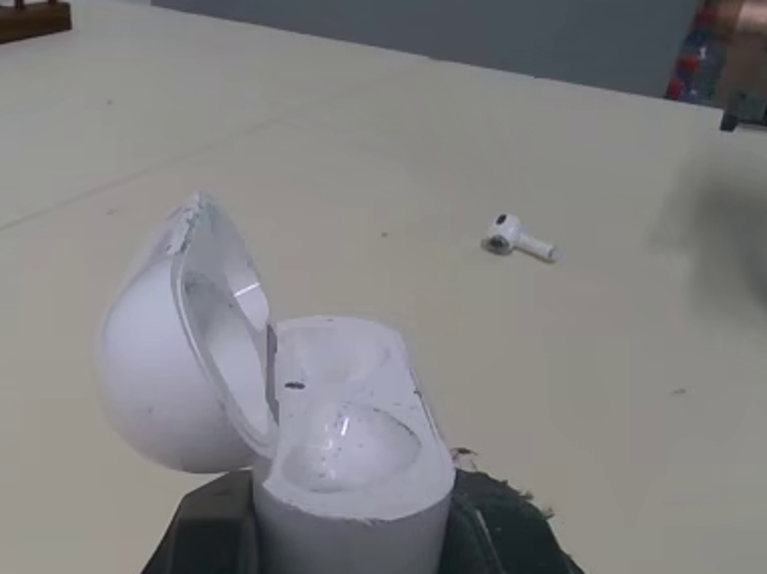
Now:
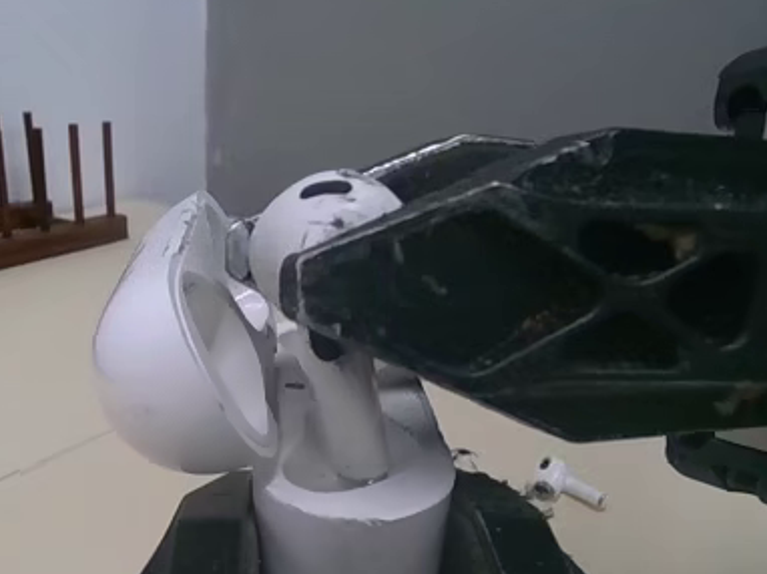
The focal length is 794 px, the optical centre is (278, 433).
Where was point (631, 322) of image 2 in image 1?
moved
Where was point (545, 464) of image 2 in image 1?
[502, 220]
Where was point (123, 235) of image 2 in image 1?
[67, 25]
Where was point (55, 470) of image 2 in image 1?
[17, 229]
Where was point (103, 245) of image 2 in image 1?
[46, 35]
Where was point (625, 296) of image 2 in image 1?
moved
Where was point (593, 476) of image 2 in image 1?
[545, 236]
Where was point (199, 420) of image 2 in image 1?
moved
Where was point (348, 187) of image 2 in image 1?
moved
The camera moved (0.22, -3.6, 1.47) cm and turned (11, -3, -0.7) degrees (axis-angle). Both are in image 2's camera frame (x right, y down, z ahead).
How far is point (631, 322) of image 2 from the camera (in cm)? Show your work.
In image 1: it moved, so can't triangulate
Depth ≈ 6.6 cm
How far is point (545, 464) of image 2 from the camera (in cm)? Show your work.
In image 1: (502, 220)
Lens distortion: small
With the camera's turn undone = (502, 220) rotated by (-11, 3, 0.7) degrees = (541, 378)
Disparity in y = 378 - 464 = -86 px
Pixels from centre = 378 - 433 = -55 px
Depth = (focal length · move down - pixels from centre · move ahead) / disparity = (794 · (-3.6) - (-55) · 1.47) / (-86) = (-2858.4 - (-80.85)) / (-86) = -2777.55 / (-86) = 32.3 cm
